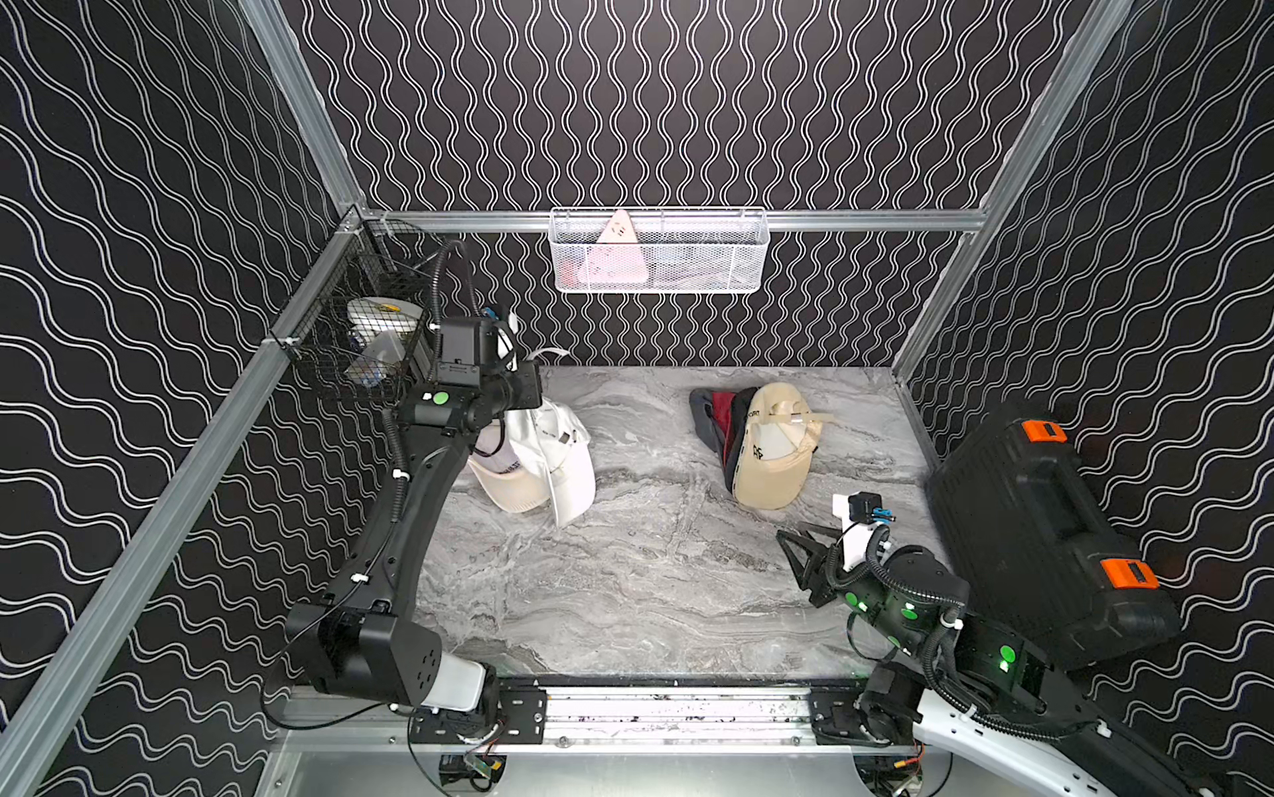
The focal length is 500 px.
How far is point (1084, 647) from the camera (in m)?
0.645
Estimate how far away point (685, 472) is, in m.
1.046
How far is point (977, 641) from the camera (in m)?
0.508
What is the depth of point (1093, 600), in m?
0.630
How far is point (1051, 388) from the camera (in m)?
0.801
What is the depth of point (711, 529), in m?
0.959
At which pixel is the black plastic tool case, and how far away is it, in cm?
(1018, 501), 75.6 cm
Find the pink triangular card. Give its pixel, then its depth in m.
(609, 265), 0.894 m
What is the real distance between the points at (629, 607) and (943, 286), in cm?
92.8
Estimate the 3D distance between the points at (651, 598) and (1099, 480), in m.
0.697
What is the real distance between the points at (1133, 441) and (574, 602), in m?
0.857
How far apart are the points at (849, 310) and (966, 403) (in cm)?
31.4
